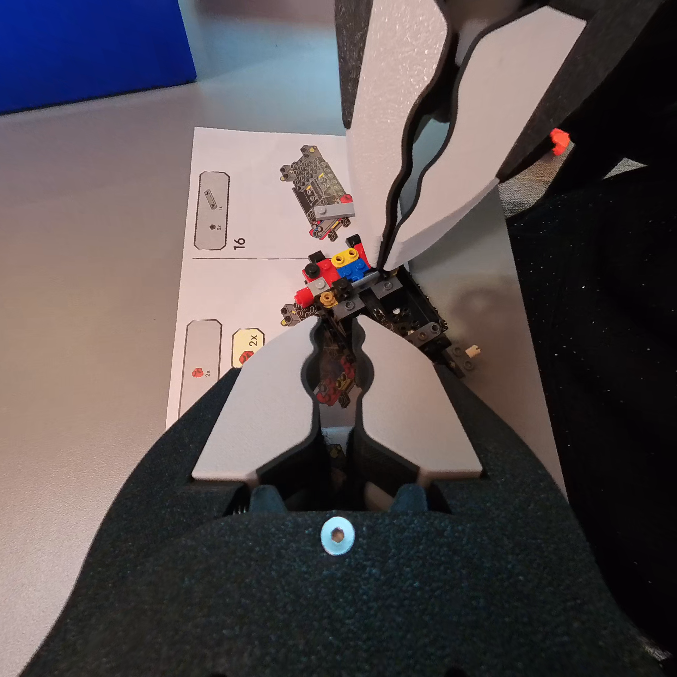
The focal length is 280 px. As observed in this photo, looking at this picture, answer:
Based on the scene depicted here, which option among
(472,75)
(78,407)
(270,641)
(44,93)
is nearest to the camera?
(270,641)

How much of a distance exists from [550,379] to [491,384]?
0.179 ft

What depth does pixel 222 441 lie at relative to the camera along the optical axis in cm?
7.1

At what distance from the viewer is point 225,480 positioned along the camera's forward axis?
63 mm

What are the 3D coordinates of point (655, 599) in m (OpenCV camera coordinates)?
(0.169, 0.139, 0.151)

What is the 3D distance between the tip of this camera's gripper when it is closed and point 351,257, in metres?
0.037

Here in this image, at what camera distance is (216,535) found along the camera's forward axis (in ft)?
0.164

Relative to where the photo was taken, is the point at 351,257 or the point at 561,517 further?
the point at 351,257

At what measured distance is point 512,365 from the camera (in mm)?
159

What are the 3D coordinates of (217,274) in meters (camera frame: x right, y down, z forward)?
(-0.067, -0.035, 0.157)

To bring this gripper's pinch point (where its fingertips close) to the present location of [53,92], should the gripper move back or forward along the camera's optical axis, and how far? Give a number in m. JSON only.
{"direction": "forward", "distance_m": 0.029}

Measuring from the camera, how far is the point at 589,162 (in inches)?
13.31

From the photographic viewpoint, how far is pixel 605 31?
79mm

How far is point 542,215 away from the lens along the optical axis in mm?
252

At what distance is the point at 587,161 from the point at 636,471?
1.191 feet

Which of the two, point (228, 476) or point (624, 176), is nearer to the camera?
point (228, 476)

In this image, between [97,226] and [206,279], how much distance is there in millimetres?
69

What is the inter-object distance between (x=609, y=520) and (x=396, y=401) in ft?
0.592

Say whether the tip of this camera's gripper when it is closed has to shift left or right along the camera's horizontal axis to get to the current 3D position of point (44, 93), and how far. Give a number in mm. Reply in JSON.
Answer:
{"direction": "left", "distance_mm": 178}

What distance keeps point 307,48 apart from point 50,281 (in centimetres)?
24.1

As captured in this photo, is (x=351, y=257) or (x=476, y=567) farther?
(x=351, y=257)

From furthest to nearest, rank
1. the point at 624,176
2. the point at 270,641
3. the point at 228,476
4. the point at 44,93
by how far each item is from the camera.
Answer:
the point at 624,176 > the point at 44,93 > the point at 228,476 > the point at 270,641

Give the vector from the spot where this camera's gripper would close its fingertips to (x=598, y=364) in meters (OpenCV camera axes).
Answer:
(0.159, 0.024, 0.029)

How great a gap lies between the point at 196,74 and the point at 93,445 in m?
0.240

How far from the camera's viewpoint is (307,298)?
145 mm

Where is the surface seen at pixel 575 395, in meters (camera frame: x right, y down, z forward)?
(0.144, 0.035, 0.172)

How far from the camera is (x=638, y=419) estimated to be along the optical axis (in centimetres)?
15.8
